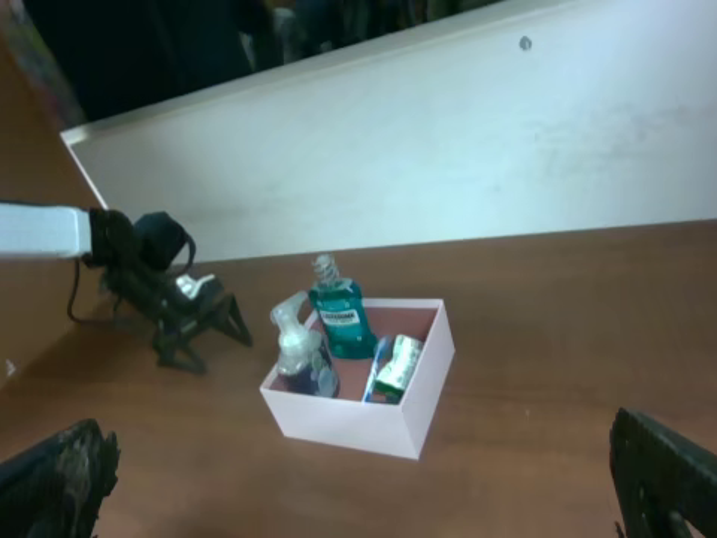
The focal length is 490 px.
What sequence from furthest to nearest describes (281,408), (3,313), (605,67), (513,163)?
(3,313) > (513,163) > (605,67) > (281,408)

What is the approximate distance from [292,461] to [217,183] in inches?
26.87

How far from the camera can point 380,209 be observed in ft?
3.24

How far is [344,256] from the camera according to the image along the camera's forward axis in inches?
41.19

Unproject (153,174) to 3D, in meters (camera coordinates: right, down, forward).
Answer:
(-0.488, -0.225, 1.129)

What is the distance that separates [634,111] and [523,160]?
0.17m

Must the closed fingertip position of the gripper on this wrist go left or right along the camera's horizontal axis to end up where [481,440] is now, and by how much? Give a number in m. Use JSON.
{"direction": "right", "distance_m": 0.146}

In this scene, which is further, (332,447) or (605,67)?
(605,67)

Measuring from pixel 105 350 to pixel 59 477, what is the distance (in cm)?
102.8

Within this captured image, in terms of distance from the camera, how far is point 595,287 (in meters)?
0.74

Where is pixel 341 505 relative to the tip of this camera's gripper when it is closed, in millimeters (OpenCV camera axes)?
(-16, 231, 447)

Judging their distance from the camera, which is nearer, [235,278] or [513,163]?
[513,163]

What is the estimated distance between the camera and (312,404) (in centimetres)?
57.8

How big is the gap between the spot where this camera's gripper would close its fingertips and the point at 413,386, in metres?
0.47

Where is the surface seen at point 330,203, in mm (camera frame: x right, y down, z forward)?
(-59, -136, 1016)

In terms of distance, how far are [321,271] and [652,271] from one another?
49.2 centimetres

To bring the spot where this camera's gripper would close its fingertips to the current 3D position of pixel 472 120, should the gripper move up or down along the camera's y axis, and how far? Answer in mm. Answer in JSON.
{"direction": "up", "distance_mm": 288}

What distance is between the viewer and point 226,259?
1.21m

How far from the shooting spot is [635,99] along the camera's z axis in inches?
29.21

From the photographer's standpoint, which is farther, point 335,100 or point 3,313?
point 3,313

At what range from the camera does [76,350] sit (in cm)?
101.5

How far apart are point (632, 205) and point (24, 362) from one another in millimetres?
1244

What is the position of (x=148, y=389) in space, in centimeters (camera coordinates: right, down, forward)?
(-36.4, 20.9, 82.5)

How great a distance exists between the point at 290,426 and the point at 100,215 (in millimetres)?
354

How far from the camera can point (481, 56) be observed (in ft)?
2.53

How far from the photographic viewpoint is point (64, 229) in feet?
1.74

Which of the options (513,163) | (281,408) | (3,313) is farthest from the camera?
(3,313)
